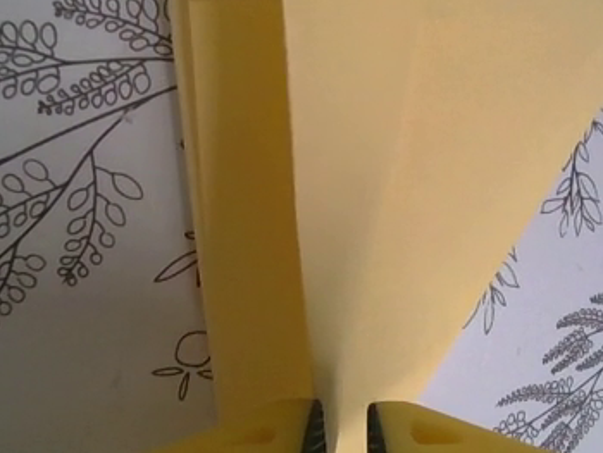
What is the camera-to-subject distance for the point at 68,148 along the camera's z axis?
89mm

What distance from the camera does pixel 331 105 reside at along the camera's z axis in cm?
10.0

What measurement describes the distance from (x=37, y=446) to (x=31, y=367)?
0.036 ft

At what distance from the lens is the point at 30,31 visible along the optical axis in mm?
85

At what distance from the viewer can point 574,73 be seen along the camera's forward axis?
120 mm

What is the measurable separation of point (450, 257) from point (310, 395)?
0.033 m

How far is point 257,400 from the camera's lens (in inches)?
4.08

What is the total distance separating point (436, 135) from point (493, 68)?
16mm

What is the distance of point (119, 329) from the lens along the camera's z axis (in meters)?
0.095

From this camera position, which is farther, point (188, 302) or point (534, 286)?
point (534, 286)

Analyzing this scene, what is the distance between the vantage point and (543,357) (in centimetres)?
12.7

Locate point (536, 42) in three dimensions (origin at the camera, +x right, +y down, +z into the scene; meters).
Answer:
(0.042, -0.033, 0.115)

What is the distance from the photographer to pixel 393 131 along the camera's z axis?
0.106 m

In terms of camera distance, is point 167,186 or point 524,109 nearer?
point 167,186

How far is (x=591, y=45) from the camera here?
121mm

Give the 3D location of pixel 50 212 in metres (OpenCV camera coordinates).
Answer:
(-0.033, -0.002, 0.090)

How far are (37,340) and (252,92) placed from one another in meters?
0.044

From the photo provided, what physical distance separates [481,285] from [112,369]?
0.063m

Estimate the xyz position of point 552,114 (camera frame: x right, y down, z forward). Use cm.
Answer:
(4.6, -2.0, 11.9)

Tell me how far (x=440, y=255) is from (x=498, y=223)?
0.013 meters

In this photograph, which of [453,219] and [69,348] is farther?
[453,219]
